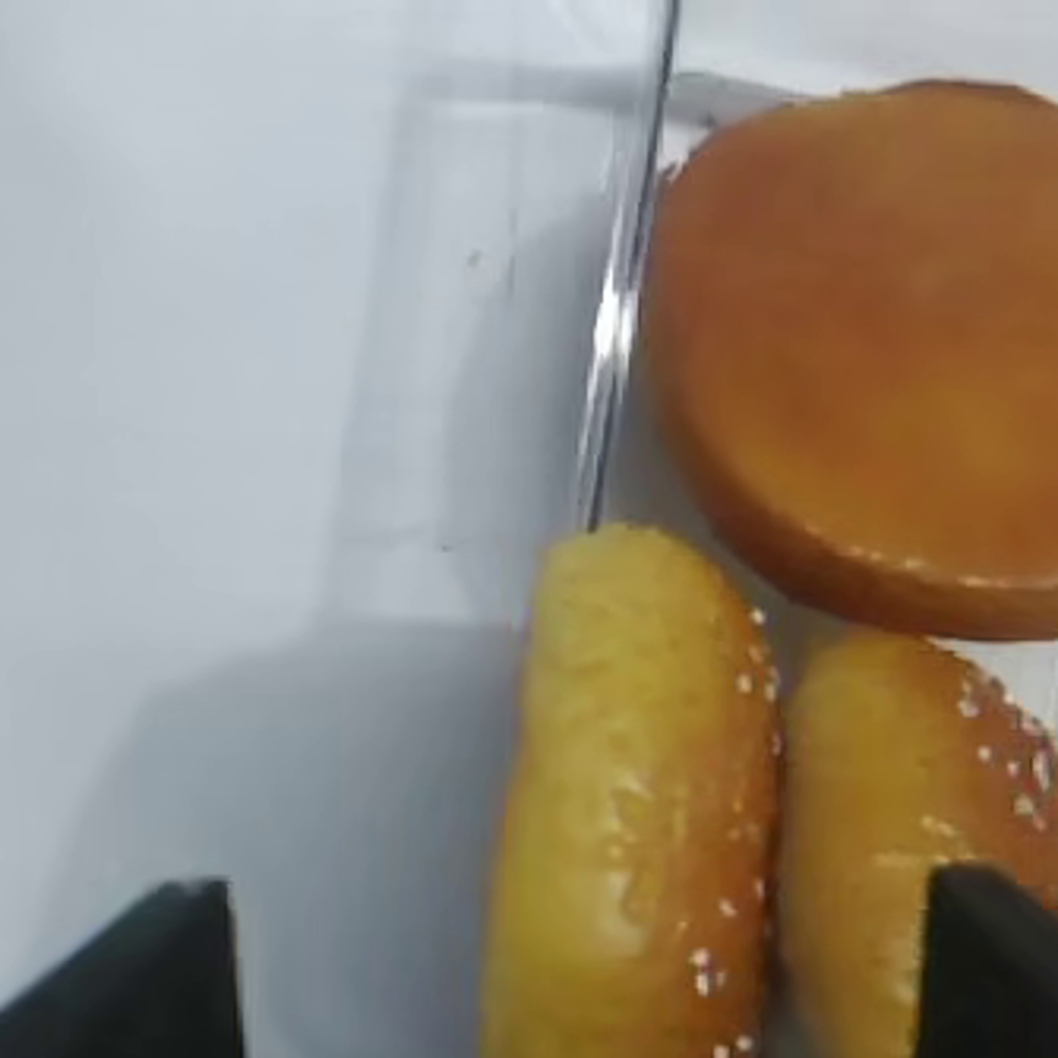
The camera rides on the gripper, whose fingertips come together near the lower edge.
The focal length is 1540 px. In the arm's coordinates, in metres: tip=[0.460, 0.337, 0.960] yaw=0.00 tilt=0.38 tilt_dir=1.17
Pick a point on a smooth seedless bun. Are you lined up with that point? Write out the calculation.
Smooth seedless bun: at (958, 352)
Where the gripper would land: (509, 943)
Gap right in the picture ≈ 0.071 m
Gap up in the picture ≈ 0.073 m
Picture right, in the arm's axes = (cos(yaw), sin(yaw)) = (cos(0.00), sin(0.00)) = (1.000, 0.000)
Picture up, in the arm's axes = (-sin(yaw), cos(yaw)) = (0.000, 1.000)
Move = gap right × picture right + gap up × picture up = 0.071 × (1.000, 0.000) + 0.073 × (0.000, 1.000) = (0.071, 0.073) m
Target = tip + move = (0.460, 0.337) + (0.071, 0.073) = (0.531, 0.410) m
Length of the move = √(0.071² + 0.073²) = 0.102 m
Lined up (within 0.02 m)? 0.102 ≥ 0.02, so no
